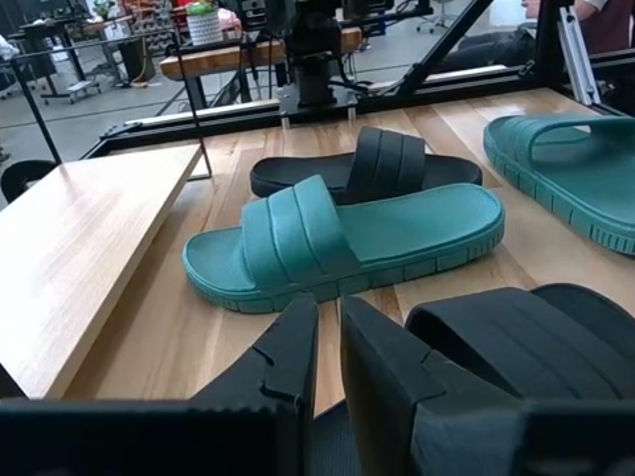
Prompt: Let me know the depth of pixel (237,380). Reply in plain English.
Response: Measured from the camera, pixel (237,380) is 6.3 cm away.

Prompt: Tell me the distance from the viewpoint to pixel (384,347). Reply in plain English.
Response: Pixel (384,347) has a depth from the camera of 7.6 cm.

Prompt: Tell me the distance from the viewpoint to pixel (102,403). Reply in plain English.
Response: Pixel (102,403) lies at roughly 3.5 cm from the camera.

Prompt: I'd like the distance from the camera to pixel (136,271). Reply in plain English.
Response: In this image, the depth of pixel (136,271) is roughly 39.3 cm.

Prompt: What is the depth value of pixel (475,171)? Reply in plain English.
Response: The distance from the camera to pixel (475,171) is 41.7 cm.

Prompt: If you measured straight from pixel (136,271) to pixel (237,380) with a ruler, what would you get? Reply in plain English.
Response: Straight-line distance, pixel (136,271) to pixel (237,380): 36.6 cm.

